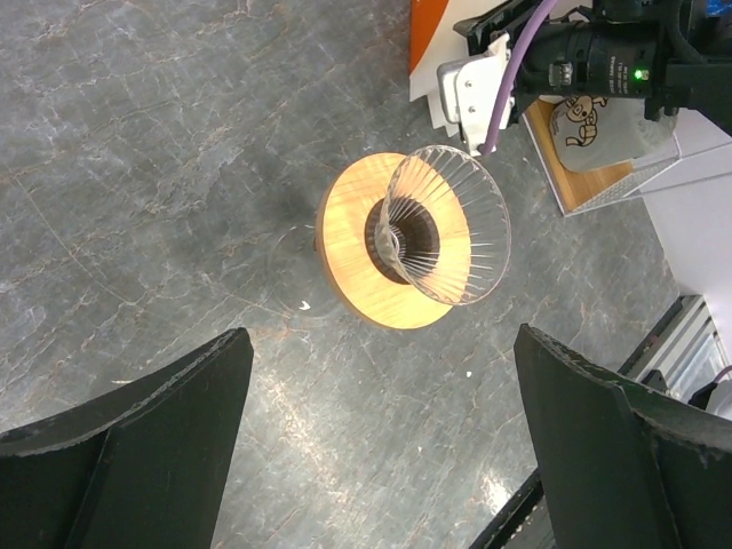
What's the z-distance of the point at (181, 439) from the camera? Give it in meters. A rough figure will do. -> 0.10
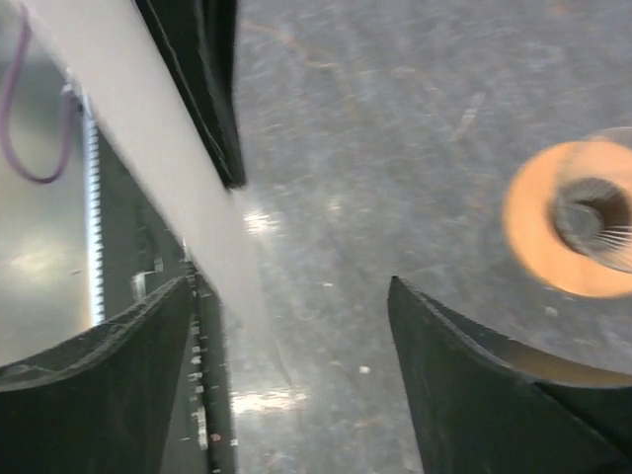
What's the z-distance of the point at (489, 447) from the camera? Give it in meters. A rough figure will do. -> 0.08
